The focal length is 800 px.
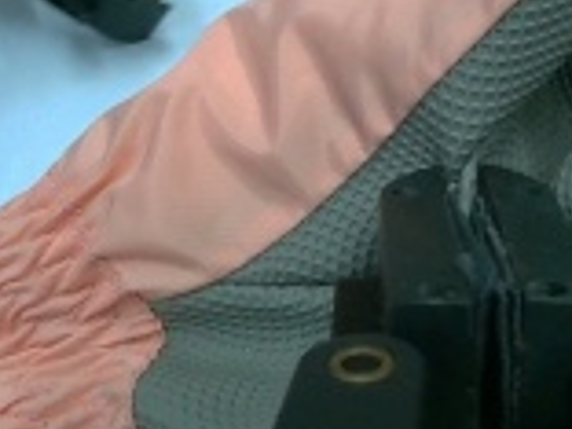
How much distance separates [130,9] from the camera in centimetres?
23.6

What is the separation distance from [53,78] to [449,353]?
206 mm

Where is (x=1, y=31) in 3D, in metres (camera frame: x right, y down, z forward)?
(-0.091, -0.060, 0.272)

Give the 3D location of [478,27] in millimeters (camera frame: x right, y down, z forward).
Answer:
(26, -25, 104)

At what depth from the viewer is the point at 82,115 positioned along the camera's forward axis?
245mm

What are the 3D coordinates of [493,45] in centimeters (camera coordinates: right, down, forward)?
(2.8, -2.2, 10.3)

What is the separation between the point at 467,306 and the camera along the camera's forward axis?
0.247 ft

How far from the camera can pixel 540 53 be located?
10.5cm

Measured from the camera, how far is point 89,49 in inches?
10.16

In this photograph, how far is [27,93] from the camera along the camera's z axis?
25.5 centimetres

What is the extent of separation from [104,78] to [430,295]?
19.1cm

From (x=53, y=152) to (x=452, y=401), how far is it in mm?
187

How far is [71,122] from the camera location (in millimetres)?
245

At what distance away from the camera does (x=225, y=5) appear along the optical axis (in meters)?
0.25

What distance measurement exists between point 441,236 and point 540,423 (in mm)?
23

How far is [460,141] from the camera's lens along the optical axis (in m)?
0.11
